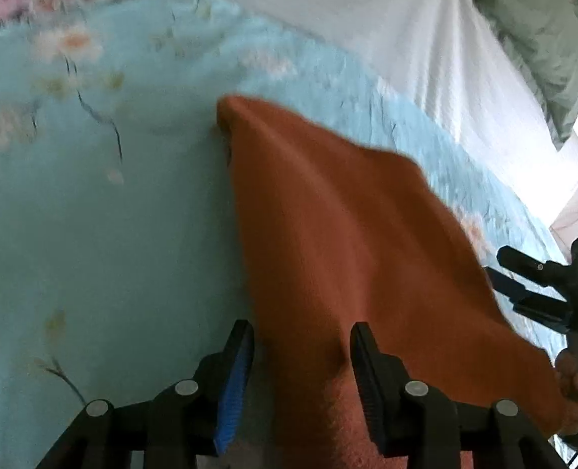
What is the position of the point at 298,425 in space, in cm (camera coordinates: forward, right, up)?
(10.2, 0.3, -7.3)

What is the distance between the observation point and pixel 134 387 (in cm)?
11.3

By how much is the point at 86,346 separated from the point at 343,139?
23.7 cm

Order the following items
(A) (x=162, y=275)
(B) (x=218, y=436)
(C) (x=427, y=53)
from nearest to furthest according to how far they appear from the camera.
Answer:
(B) (x=218, y=436) < (A) (x=162, y=275) < (C) (x=427, y=53)

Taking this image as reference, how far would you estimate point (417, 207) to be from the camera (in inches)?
8.85

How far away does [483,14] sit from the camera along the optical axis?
0.408 meters

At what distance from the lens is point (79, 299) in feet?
0.398

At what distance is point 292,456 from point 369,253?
12.4 cm

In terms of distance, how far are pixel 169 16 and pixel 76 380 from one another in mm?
412

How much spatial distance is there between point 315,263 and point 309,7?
479 mm

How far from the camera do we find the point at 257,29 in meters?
0.391

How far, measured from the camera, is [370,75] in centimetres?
48.6

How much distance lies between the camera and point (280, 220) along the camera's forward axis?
0.157 metres

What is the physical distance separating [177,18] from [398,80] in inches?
15.89

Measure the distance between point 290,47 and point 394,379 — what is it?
1.520 ft

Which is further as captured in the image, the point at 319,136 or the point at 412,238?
the point at 319,136

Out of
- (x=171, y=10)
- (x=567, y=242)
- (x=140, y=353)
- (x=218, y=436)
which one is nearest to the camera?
(x=218, y=436)

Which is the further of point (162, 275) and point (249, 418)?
point (162, 275)

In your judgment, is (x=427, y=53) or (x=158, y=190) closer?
(x=158, y=190)

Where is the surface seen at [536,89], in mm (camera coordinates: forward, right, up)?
(524, 605, 371)

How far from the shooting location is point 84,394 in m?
0.098

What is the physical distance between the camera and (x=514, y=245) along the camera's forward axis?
0.467 meters

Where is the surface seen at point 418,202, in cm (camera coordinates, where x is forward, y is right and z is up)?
(22.7, 10.0, 2.6)
